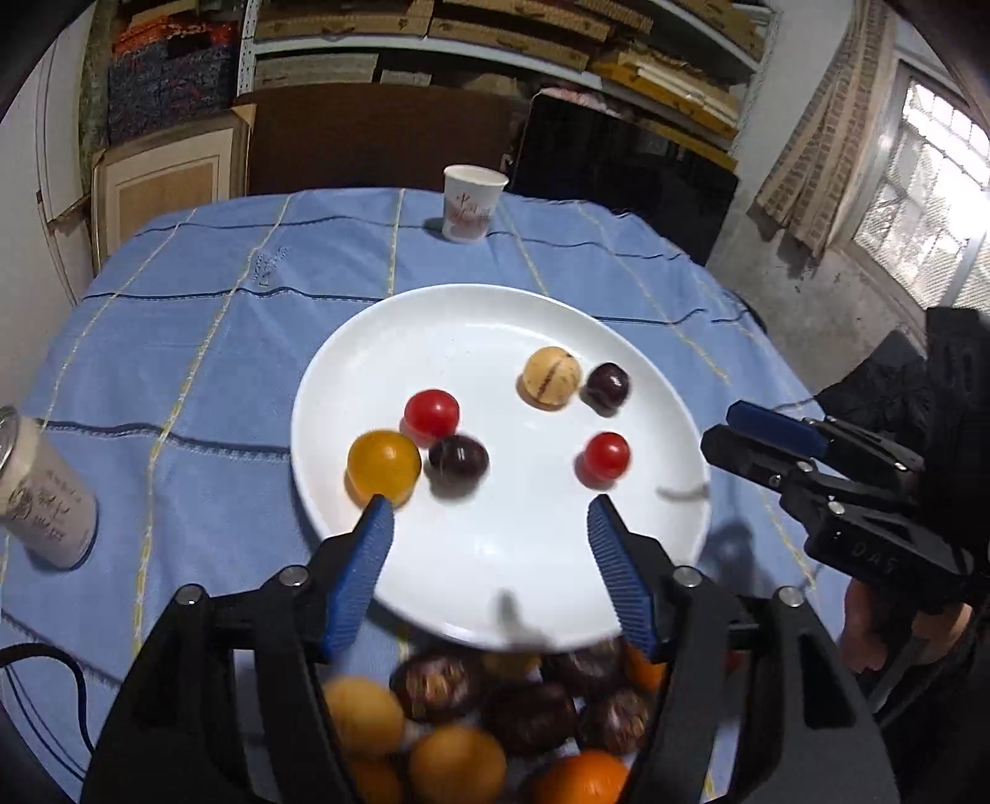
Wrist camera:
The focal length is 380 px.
Is the striped pale melon at pixel <550, 377> wider than a width of 6cm? Answer in JSON.
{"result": false}
To get to the white plate at pixel <495, 334>, does the yellow tomato at pixel <382, 464> need to travel up or down in the frame? Answer in JSON.
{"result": "up"}
If the robot picked up the white plate at pixel <495, 334> and carried it over to the paper cup at pixel <473, 203>, would it move up or down in the image? Answer in JSON.
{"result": "up"}
To end up at the striped pale melon at pixel <550, 377>, does the paper cup at pixel <473, 203> have to move farther from the camera or closer to it? Answer in JSON.
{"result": "closer"}
